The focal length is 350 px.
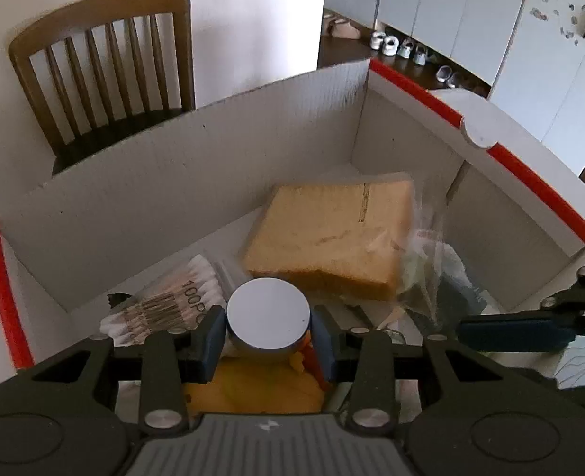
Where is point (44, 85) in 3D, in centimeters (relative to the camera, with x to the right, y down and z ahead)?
(-59.0, -36.8, 64.1)

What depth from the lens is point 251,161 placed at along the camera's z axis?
0.231 meters

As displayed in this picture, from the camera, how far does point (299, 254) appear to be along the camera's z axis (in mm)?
207

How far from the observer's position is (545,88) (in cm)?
138.9

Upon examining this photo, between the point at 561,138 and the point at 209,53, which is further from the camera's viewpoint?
the point at 561,138

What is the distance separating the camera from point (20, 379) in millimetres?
59

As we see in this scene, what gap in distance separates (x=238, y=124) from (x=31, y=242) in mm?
136

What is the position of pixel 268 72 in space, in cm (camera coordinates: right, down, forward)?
(-7.2, -54.7, 108.3)

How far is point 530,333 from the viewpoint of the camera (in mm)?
124

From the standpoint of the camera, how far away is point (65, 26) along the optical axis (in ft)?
1.865

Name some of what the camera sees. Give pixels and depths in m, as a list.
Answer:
- bread (333, 241): 0.201 m
- white-topped can (269, 316): 0.149 m
- swabs (172, 297): 0.175 m

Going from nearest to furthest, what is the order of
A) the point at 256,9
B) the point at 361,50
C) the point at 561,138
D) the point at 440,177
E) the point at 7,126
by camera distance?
the point at 440,177, the point at 7,126, the point at 256,9, the point at 561,138, the point at 361,50

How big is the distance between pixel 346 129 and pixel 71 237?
0.217 meters

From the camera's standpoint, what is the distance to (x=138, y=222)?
198mm

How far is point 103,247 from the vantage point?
19.0 cm

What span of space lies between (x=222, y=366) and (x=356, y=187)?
133 millimetres

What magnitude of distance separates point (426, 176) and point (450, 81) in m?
2.129

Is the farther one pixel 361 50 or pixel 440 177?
pixel 361 50
